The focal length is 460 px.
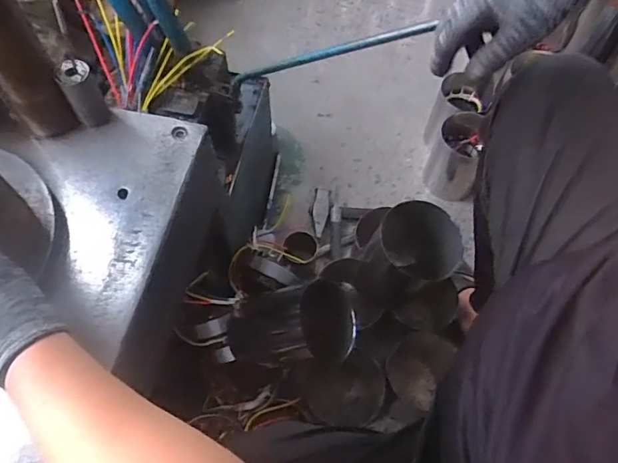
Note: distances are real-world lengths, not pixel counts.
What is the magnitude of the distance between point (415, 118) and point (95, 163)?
0.819m

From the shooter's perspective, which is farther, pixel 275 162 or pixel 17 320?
pixel 275 162

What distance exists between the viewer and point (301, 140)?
1.117 metres

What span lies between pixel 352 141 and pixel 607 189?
0.657m

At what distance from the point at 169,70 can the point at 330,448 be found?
562 mm

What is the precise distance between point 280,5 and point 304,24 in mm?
98

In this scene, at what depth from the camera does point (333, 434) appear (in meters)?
0.442

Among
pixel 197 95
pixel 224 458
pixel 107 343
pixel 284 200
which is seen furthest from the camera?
pixel 284 200

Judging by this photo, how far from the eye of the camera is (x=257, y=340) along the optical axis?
715mm

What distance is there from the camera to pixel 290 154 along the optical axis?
1.088 metres

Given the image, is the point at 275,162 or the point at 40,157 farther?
the point at 275,162

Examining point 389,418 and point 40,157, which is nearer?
point 40,157

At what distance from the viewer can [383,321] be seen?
770 millimetres

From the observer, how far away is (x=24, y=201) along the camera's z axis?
0.490 metres

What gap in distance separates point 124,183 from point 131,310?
0.502 ft

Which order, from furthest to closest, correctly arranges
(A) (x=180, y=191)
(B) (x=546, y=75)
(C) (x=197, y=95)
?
(C) (x=197, y=95)
(B) (x=546, y=75)
(A) (x=180, y=191)

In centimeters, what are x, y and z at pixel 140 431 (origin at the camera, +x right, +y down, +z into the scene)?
(-11.5, 13.6, 31.7)

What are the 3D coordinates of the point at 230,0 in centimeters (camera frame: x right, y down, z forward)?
(-23.0, -67.4, 135.3)

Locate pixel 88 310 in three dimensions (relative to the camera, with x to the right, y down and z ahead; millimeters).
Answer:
(-216, 78, 454)

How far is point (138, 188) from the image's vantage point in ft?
1.726

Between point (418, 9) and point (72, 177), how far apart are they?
117.8cm

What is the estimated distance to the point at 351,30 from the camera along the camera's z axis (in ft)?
4.393

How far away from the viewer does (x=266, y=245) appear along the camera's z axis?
83.9 cm
